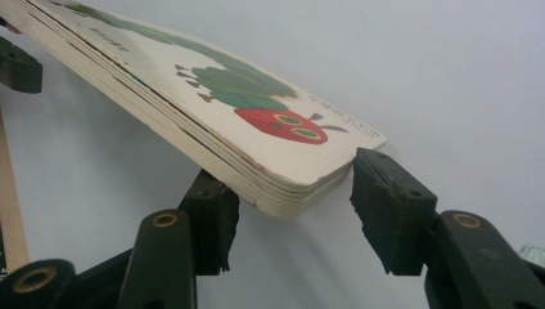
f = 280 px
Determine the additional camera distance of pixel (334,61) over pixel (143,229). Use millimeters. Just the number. 160
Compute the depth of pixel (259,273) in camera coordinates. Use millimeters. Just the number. 141
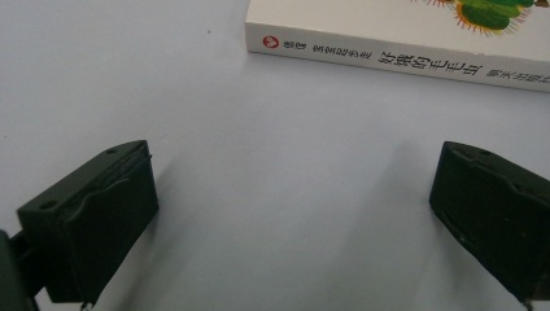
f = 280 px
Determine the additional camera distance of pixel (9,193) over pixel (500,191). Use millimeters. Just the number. 36
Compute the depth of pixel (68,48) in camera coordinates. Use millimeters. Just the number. 120
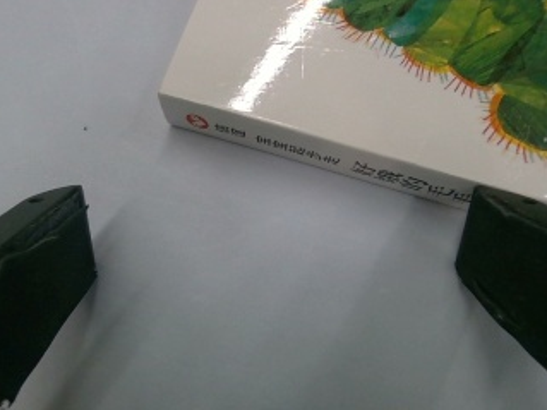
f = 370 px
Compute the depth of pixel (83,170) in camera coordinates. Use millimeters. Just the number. 102
